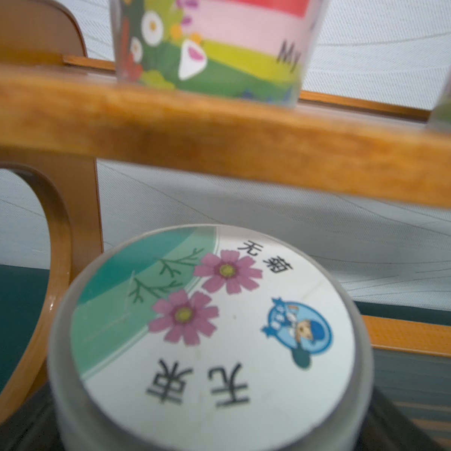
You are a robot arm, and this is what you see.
* **the pink-flower jar at (231, 49) distance (gripper tips) (meters):** 0.09
